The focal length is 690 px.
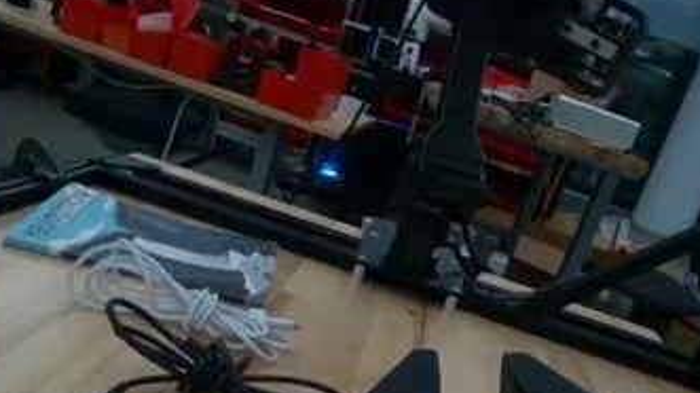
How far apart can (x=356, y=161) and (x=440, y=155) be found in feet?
7.822

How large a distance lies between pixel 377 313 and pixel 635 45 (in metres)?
0.377

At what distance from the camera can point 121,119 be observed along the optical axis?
3568mm

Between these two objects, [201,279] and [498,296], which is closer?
[201,279]

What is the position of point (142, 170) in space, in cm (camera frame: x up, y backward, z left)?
(3.0, -88.0, 25.3)

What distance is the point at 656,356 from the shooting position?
77.0 centimetres

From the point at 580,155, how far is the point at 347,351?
1938 millimetres

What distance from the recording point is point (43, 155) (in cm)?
78.7

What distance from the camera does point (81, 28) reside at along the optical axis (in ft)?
8.663

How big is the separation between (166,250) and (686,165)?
521.1 cm

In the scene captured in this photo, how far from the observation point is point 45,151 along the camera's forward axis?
79.7cm

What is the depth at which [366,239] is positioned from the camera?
0.822 meters

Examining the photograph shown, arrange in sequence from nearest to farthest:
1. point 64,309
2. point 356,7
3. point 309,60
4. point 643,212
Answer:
point 64,309 < point 309,60 < point 356,7 < point 643,212

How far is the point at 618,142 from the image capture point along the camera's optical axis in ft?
7.703

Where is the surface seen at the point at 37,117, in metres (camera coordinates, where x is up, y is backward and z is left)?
(0.421, -3.997, 1.705)

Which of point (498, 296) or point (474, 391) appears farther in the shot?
point (498, 296)

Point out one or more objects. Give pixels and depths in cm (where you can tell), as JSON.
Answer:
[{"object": "blue-and-black flat packet", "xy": [75, 220], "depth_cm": 67.2}, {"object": "white cable", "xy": [187, 292]}]

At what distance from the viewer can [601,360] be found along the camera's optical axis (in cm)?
75.3
